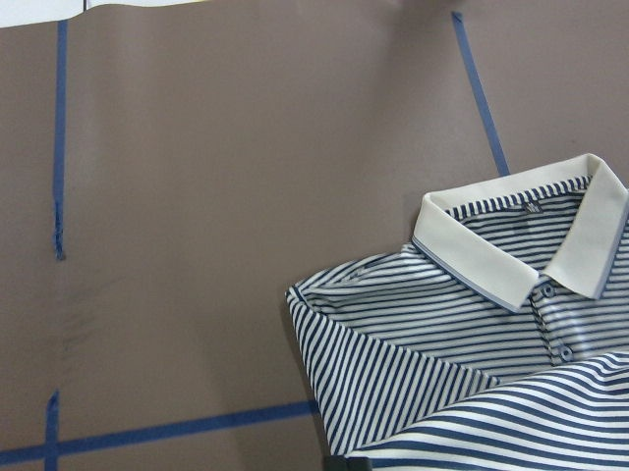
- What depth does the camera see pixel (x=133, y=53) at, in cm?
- approx. 45.2 cm
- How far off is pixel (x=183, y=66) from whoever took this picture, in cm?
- approx. 44.8 cm
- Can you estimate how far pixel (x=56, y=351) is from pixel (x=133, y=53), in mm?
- approx. 289 mm
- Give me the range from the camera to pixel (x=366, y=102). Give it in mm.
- approx. 436 mm
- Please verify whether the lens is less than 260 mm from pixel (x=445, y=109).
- no
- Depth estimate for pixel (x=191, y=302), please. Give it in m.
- approx. 0.376 m
